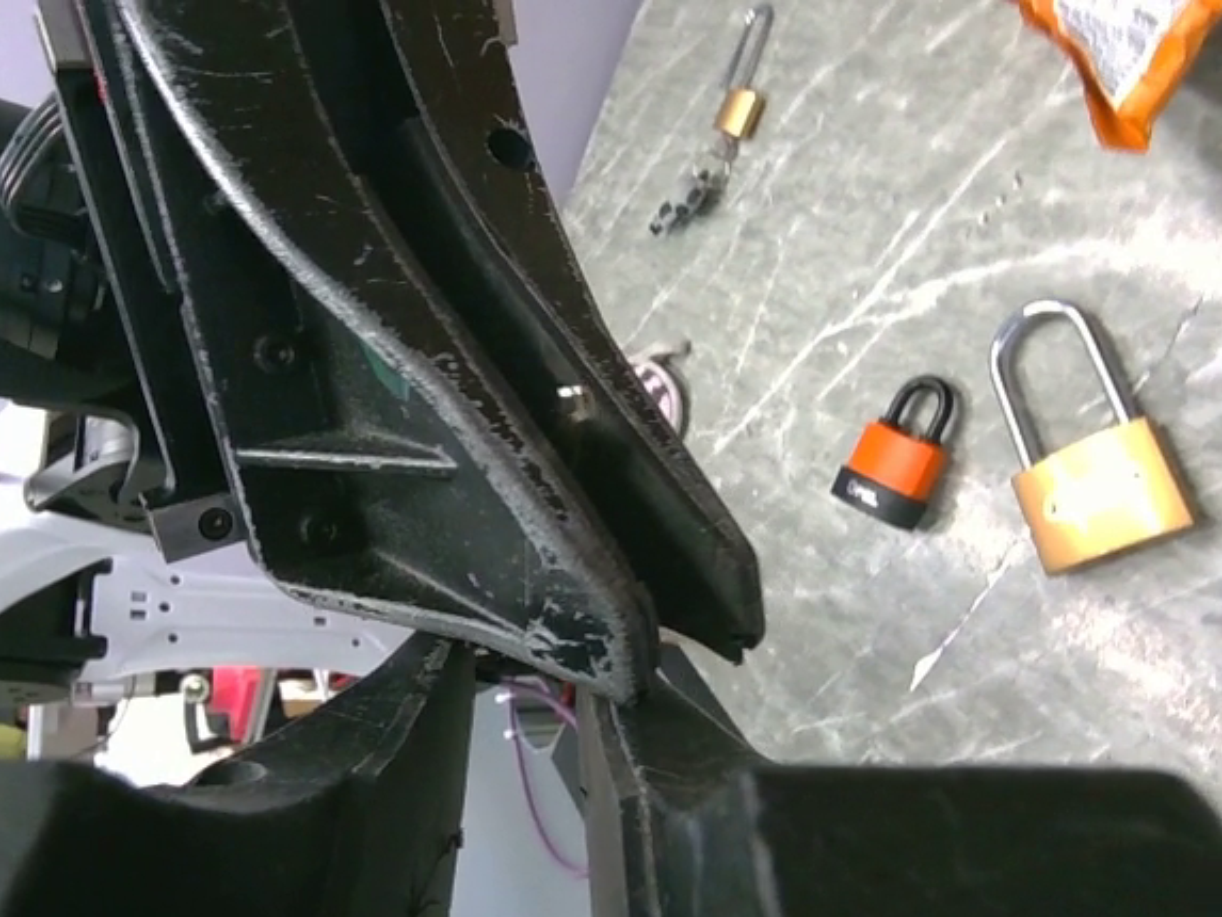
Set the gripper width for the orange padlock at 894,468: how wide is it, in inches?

1.6 inches, roughly.

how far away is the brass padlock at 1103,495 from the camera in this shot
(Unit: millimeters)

322 millimeters or so.

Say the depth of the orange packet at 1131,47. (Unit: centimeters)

Around 28.0 centimeters.

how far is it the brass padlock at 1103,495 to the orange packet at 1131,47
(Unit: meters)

About 0.157 meters.

